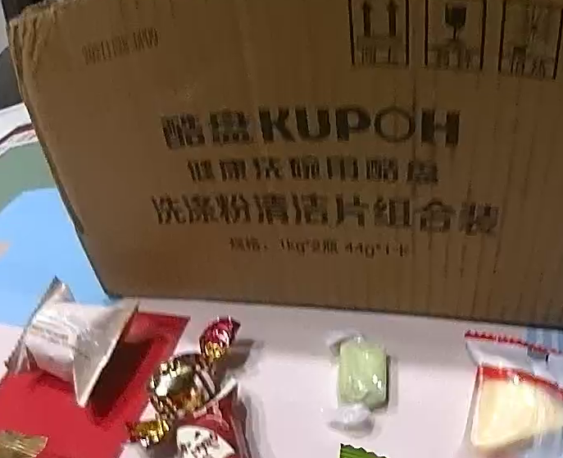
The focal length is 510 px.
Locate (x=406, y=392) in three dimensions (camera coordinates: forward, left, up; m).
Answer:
(0.171, -0.045, -0.058)

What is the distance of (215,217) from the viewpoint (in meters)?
0.198

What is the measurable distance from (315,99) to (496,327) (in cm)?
11.6

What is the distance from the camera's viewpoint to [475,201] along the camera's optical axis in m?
0.161

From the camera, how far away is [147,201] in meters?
0.202

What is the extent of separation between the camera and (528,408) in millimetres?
143

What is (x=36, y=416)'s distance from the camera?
7.74 inches

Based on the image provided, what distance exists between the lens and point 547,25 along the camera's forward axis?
12.0 centimetres

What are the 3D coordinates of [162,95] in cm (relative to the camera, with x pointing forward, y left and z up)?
(17.1, 4.2, 4.8)

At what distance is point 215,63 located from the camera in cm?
15.9

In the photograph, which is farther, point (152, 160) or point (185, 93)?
point (152, 160)

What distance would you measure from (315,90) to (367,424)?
113mm

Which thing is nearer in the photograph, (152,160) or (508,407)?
(508,407)

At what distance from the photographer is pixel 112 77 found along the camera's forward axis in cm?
17.1

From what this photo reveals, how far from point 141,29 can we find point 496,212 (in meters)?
0.134

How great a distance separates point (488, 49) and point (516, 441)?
122mm

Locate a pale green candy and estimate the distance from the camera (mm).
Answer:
(364, 376), 168 mm

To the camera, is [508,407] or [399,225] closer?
[508,407]
